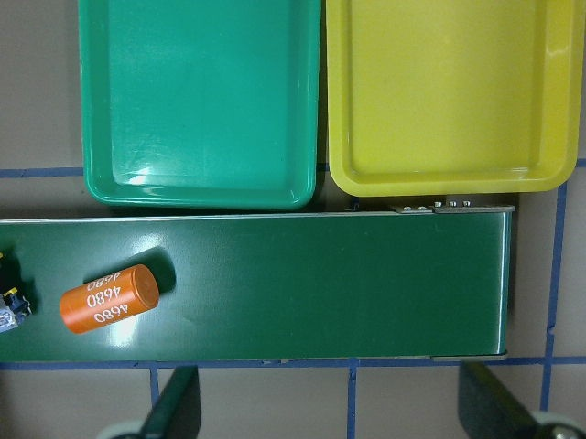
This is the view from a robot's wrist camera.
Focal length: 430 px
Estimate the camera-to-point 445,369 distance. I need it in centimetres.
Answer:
Roughly 51.8 centimeters.
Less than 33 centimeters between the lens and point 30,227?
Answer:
No.
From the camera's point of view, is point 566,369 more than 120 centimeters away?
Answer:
No.
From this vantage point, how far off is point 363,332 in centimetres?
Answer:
Roughly 43.9 centimeters.
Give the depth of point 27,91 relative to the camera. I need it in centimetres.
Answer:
Roughly 47.7 centimeters.
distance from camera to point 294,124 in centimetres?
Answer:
Roughly 47.5 centimeters.
